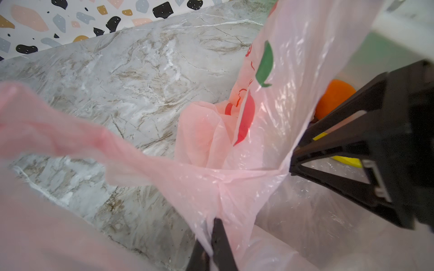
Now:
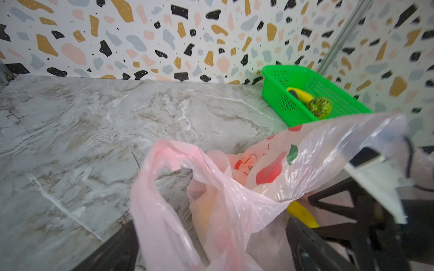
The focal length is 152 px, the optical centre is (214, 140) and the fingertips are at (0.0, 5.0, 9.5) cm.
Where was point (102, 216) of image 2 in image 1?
[91, 200]
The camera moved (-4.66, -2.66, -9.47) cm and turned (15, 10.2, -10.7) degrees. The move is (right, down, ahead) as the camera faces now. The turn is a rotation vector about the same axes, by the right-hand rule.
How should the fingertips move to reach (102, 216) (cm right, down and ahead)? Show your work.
In image 1: (91, 200)
Lens distortion: small
Without the rotation = (91, 200) rotated by (-15, -10.2, 10.7) degrees = (-6, 234)
Shift in x = -6 - 102 = -108 px
Pixels from centre = -6 - 214 = -220 px
Depth = (focal length * move right - pixels from centre * move ahead) / shift = (152 * (-4.66) - (-220) * (-9.47)) / (-108) = (-708.32 - 2083.4) / (-108) = -2791.72 / (-108) = 25.8 cm
Right of the camera ~ -19.0 cm
Down from the camera ~ 12.1 cm
Offset = (right, down, depth) - fingertips = (-19.0, 12.1, 25.8) - (0.0, 5.0, 9.5) = (-19.0, 7.1, 16.3) cm
Would the fingertips close on that exact spot? no
